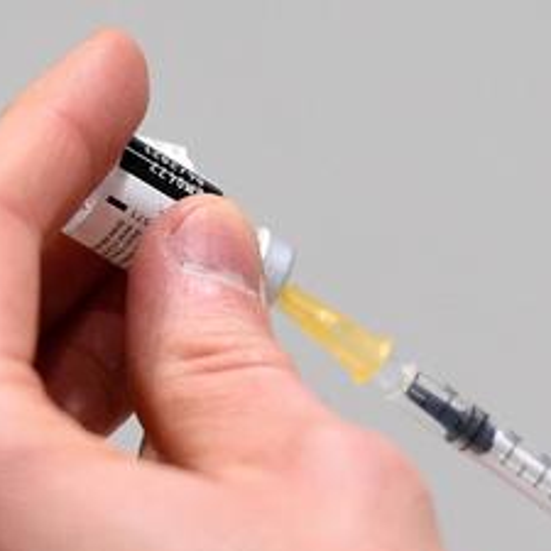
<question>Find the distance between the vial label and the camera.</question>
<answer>~257 mm</answer>
